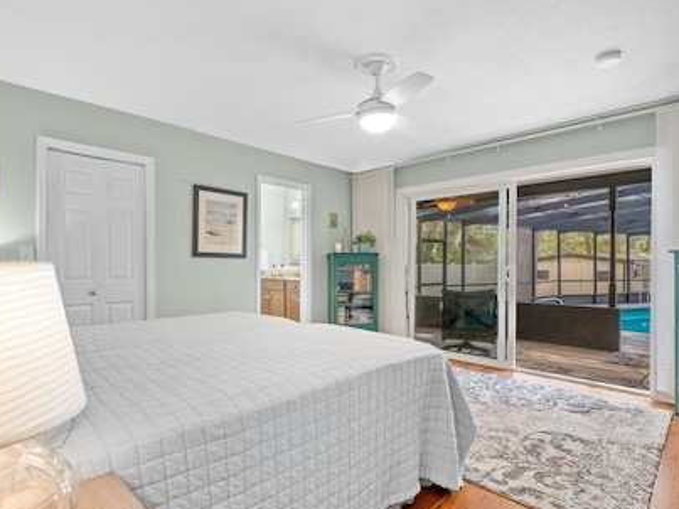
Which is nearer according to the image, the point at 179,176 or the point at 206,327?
the point at 206,327

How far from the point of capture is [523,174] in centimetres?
437

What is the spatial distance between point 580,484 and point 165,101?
3767 millimetres

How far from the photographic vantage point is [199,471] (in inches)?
41.8

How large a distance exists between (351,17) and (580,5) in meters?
1.15

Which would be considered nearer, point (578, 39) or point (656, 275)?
point (578, 39)

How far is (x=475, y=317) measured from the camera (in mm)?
4923

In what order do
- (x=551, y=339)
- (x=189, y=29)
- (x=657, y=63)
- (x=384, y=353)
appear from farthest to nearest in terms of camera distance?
(x=551, y=339)
(x=657, y=63)
(x=189, y=29)
(x=384, y=353)

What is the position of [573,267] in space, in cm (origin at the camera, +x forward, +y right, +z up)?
(849, 456, -31)

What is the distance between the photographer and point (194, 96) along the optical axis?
10.5ft

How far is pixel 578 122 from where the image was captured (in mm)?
3956

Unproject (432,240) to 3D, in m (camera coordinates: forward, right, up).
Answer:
(5.33, 1.13, 0.15)

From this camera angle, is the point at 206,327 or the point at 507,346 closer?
the point at 206,327

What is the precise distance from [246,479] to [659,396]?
149 inches

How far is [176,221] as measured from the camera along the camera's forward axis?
3.80 meters

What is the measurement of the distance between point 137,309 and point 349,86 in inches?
101

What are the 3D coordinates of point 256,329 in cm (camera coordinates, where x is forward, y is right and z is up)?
(252, -54, -49)

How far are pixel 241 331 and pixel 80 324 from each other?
5.52ft

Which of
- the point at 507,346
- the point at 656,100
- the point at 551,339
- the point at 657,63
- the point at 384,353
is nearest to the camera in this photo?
the point at 384,353

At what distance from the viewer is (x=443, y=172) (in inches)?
196

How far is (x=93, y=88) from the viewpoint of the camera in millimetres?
3006

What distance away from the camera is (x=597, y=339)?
221 inches

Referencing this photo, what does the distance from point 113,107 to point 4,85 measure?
0.73m
